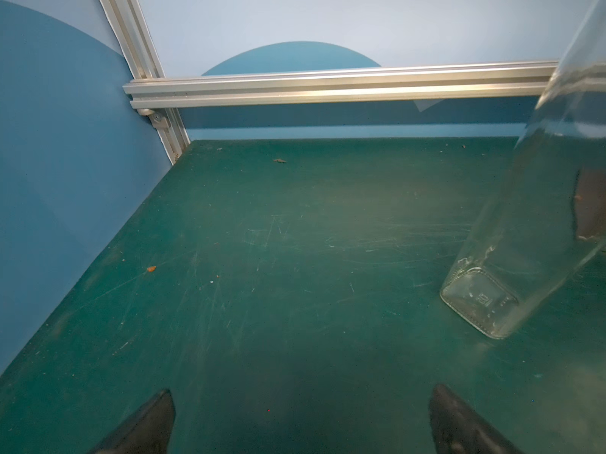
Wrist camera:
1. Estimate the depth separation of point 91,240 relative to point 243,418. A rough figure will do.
6 inches
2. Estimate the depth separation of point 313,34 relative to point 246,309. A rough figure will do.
6 inches
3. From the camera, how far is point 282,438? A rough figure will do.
6 inches
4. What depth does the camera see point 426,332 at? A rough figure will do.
7 inches
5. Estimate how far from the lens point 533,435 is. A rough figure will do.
6 inches
